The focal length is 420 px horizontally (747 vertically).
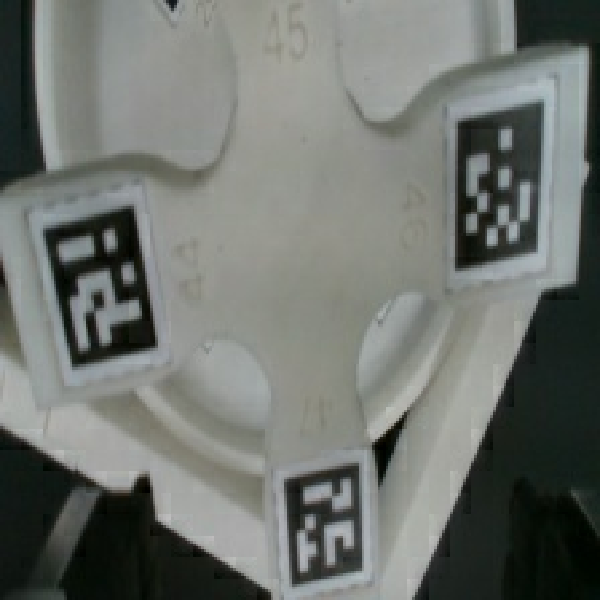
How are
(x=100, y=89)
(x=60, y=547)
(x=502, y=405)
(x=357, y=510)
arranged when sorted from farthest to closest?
1. (x=502, y=405)
2. (x=100, y=89)
3. (x=357, y=510)
4. (x=60, y=547)

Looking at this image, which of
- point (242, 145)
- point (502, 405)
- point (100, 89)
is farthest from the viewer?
point (502, 405)

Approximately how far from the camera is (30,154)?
0.191m

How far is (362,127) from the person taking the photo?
0.091m

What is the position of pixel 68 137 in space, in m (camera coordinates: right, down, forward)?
(-0.099, -0.037, 0.179)

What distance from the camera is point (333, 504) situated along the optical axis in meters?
0.111

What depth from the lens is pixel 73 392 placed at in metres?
0.098

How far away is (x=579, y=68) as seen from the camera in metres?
0.093

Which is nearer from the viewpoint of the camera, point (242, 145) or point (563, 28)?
point (242, 145)

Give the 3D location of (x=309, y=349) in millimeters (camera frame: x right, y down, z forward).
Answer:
(1, 7, 101)

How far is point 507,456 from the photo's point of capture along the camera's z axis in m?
0.247

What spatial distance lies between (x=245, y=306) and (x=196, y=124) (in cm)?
11.0

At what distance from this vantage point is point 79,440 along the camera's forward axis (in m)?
0.196

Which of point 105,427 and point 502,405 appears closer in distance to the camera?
point 105,427

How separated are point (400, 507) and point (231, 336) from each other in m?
0.152

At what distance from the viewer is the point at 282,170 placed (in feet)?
0.301

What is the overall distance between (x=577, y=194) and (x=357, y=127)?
0.053 m

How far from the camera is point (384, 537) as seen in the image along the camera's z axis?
0.754ft

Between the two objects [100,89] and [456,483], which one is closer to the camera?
[100,89]

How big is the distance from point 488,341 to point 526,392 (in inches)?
2.37

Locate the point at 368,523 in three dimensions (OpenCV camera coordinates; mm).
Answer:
(17, 34, 113)

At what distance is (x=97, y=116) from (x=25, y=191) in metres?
0.106

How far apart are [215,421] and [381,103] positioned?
0.396ft
